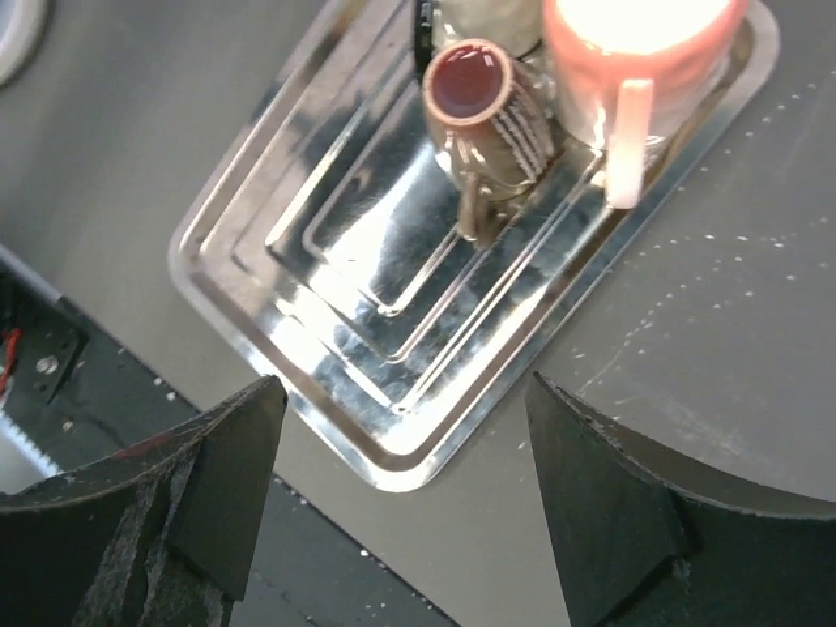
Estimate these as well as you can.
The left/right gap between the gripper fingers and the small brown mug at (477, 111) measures 3.1 centimeters right.
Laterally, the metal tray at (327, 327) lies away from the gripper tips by 5.7 centimeters left.
